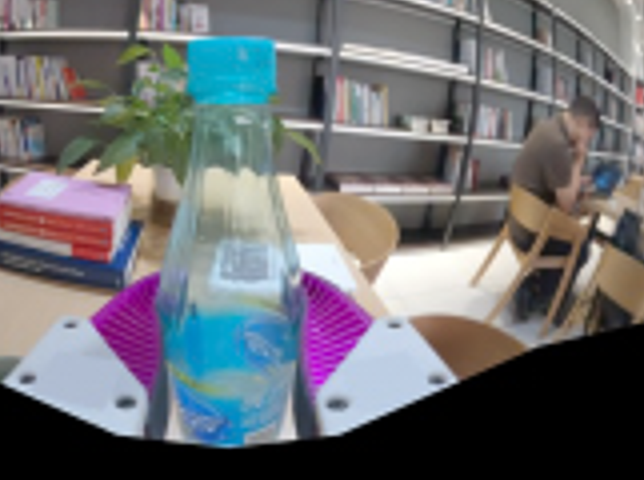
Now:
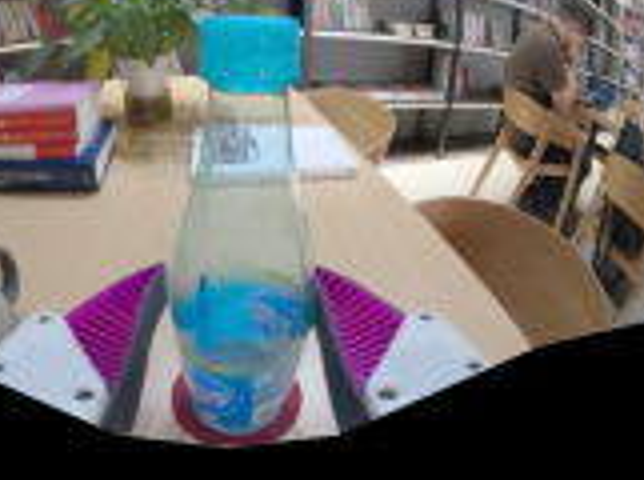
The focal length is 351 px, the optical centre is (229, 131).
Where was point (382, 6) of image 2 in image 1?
[400, 100]
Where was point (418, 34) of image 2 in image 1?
[432, 129]
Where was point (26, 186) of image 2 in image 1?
[58, 276]
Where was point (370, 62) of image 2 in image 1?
[384, 155]
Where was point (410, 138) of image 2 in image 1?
[417, 229]
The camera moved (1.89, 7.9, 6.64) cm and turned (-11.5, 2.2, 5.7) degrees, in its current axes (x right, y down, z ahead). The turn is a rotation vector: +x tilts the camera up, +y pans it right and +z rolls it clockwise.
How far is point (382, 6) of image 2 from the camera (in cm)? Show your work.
In image 1: (400, 100)
Lens distortion: too large to triangulate
Estimated depth: about 207.4 cm
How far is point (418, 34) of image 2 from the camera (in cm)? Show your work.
In image 1: (432, 129)
Lens distortion: too large to triangulate
Estimated depth: about 193.2 cm
